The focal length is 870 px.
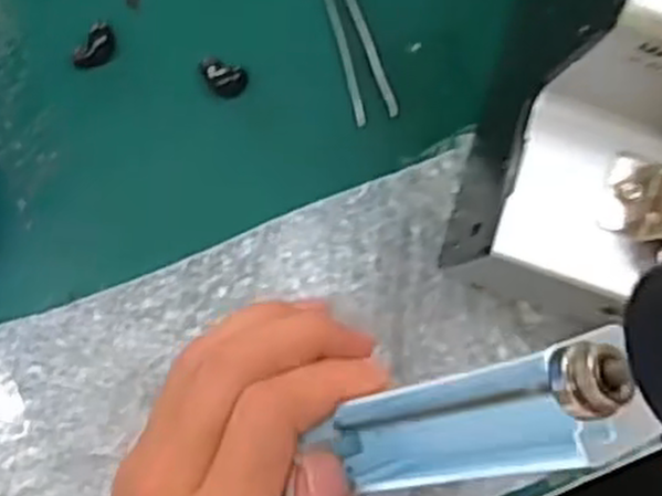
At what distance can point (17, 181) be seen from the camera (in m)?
0.342

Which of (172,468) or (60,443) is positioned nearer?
(172,468)

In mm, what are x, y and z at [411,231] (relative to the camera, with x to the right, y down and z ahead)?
(31, -7, 351)

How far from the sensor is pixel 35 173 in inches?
13.46

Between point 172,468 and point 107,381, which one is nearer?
point 172,468

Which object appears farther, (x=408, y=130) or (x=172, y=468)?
(x=408, y=130)

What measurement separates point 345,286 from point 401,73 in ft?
0.302

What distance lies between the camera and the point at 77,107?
0.348 metres

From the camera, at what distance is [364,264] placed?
0.343m

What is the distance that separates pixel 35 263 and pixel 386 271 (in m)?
0.138

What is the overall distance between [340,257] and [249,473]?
110mm

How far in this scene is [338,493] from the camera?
0.260 metres

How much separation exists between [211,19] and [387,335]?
0.482 feet

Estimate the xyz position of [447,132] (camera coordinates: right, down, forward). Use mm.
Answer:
(47, -48, 360)

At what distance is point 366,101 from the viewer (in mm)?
357

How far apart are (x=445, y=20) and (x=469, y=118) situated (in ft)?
0.143

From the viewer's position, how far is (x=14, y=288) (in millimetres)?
338

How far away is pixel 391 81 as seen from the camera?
0.359 metres

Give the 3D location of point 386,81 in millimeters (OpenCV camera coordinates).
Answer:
(23, -69, 358)

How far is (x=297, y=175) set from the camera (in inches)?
14.02

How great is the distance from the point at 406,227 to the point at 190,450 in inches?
5.22
